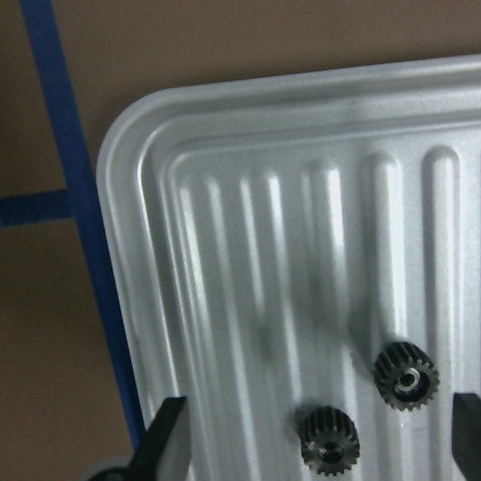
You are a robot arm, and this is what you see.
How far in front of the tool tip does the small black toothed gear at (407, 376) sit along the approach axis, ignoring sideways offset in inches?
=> approx. 0.3 in
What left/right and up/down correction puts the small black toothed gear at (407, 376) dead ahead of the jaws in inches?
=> 1.3 in right, 0.3 in up
